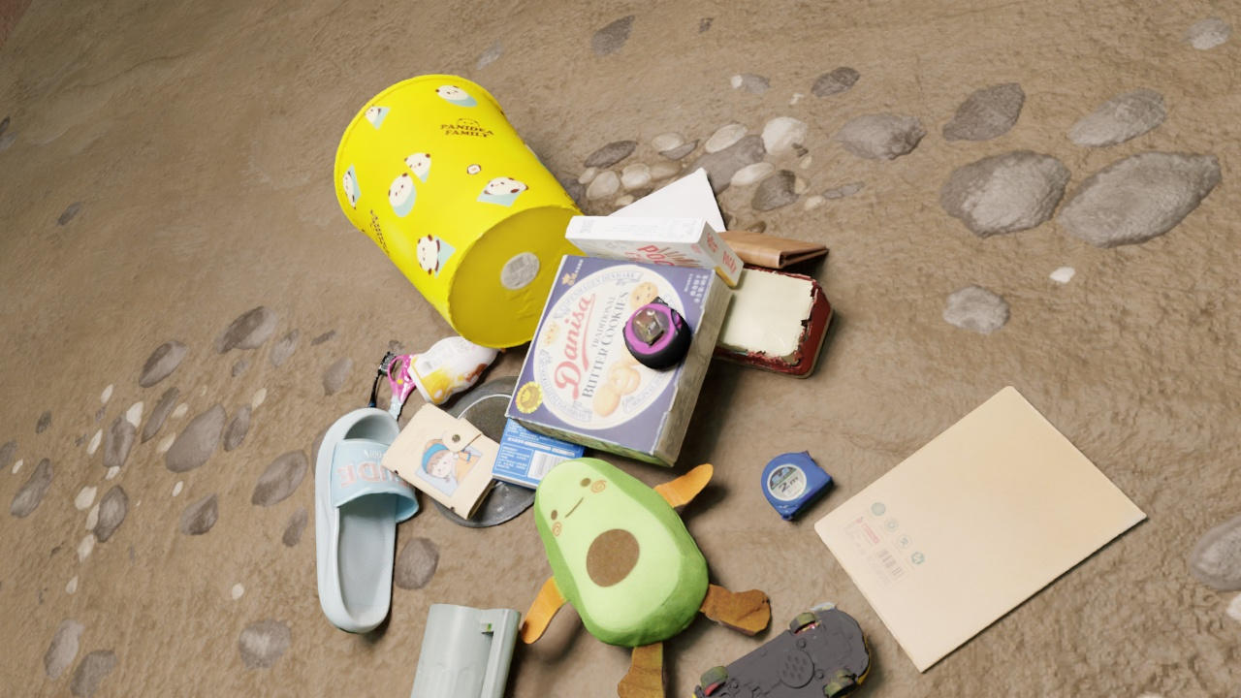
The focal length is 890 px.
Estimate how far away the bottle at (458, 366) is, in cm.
101.6
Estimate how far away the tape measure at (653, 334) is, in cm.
78.6
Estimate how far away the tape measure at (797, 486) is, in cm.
79.3
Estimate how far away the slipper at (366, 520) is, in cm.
93.8
